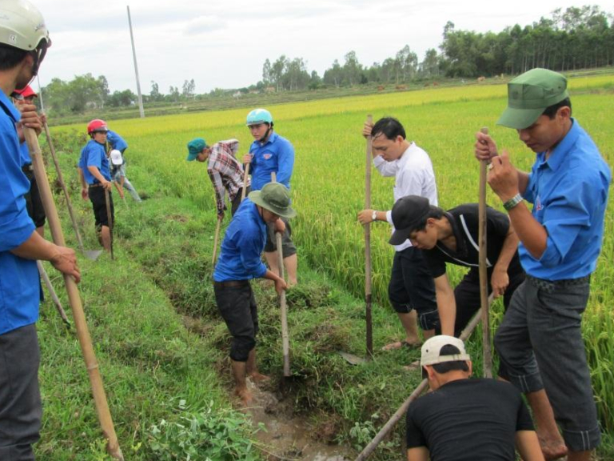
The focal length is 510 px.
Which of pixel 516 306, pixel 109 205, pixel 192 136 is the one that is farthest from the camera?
pixel 192 136

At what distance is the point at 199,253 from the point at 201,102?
6524 cm

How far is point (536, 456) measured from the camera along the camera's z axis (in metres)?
2.09

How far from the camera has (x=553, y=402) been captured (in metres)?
2.49

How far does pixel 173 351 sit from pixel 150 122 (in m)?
30.7

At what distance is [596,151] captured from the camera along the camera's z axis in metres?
2.27

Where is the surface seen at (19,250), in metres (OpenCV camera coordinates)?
(-1.13, 0.08, 1.98)

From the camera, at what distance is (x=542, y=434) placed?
2.99 metres

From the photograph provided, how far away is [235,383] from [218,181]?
109 inches

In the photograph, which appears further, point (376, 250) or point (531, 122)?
point (376, 250)

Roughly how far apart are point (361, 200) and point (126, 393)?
4.87 meters

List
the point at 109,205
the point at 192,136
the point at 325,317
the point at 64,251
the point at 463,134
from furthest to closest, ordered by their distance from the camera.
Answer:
the point at 192,136 > the point at 463,134 > the point at 109,205 > the point at 325,317 > the point at 64,251

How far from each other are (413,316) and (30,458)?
2.89 metres

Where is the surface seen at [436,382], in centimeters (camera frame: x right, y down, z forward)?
(55, 64, 218)

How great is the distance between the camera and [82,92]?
250 ft

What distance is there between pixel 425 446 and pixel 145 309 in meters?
3.38

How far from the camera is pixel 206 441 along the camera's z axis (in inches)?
115

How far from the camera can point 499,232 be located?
10.1ft

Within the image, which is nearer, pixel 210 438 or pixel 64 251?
pixel 64 251

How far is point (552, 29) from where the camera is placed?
200 feet

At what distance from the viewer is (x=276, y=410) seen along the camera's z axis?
3878 mm

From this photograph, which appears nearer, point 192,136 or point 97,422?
point 97,422

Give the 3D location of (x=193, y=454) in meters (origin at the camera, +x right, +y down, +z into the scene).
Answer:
(-0.63, 1.23, 2.81)
